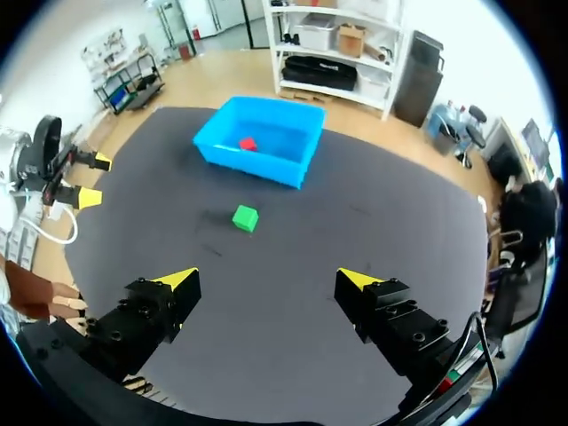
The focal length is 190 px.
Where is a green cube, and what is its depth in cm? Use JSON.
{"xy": [246, 217], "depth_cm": 29.8}
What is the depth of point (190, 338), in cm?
23.4
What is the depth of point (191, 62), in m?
2.652
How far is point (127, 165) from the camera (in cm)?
43.1
